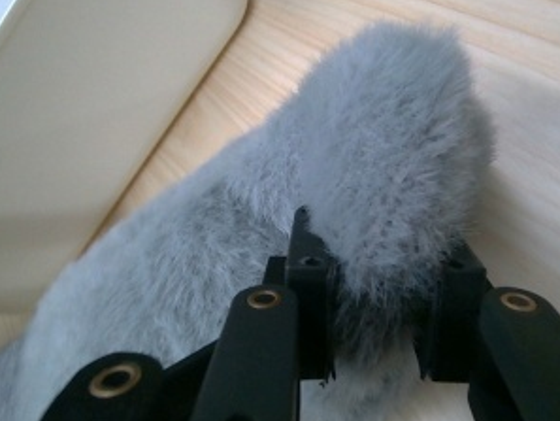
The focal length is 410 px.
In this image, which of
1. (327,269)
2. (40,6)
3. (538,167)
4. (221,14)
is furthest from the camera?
(221,14)

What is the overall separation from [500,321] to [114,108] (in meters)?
0.218

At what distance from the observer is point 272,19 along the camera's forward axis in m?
0.235

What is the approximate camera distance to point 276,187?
99mm

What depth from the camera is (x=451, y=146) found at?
7.3 centimetres

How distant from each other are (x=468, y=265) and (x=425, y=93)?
1.28 inches

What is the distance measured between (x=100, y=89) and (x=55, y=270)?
118mm

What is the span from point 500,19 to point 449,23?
0.066 ft

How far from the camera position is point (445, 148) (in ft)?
0.238

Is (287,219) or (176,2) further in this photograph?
(176,2)

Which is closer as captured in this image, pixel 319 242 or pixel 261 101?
pixel 319 242

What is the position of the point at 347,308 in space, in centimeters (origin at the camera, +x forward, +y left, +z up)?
(7.7, -1.3, -1.9)

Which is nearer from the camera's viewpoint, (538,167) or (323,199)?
(323,199)

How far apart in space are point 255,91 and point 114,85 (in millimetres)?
72

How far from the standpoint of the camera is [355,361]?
3.15 inches

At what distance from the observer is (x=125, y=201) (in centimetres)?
26.6

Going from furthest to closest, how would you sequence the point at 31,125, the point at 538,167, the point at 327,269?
the point at 31,125, the point at 538,167, the point at 327,269

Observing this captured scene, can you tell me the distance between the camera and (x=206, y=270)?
0.097 metres

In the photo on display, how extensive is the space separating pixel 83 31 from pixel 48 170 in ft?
0.241

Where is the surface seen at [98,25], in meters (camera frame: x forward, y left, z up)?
(0.201, 0.084, 0.087)

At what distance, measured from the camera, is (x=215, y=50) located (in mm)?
246

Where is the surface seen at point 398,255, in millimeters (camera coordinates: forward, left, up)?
(73, -22, -8)

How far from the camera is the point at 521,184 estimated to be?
0.387ft
